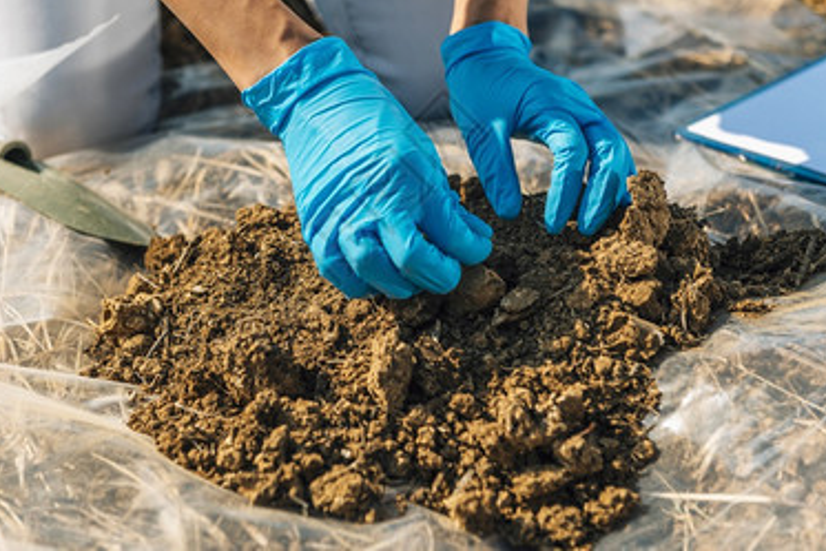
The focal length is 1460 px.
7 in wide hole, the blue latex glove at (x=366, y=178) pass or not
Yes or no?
yes
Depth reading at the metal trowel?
41.1 in
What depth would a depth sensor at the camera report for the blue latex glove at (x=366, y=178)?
34.4 in
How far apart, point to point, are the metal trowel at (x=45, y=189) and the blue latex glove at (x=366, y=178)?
11.3 in
